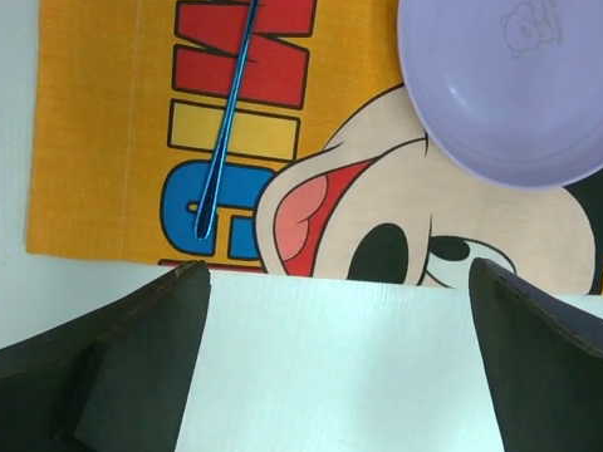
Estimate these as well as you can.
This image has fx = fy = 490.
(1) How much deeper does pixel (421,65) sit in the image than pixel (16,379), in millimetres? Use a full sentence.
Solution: From the camera, pixel (421,65) is more distant than pixel (16,379) by 219 mm.
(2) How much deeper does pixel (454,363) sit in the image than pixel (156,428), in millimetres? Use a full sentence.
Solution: From the camera, pixel (454,363) is more distant than pixel (156,428) by 251 mm.
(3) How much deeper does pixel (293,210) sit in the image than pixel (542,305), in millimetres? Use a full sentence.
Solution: From the camera, pixel (293,210) is more distant than pixel (542,305) by 203 mm.
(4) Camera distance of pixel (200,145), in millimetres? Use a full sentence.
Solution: In camera coordinates, pixel (200,145) has a depth of 283 mm.
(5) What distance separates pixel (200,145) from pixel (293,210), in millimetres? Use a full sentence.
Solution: The distance of pixel (200,145) from pixel (293,210) is about 68 mm.
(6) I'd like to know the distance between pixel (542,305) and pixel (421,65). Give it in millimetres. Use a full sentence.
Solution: The segment joining pixel (542,305) and pixel (421,65) has a length of 217 mm.
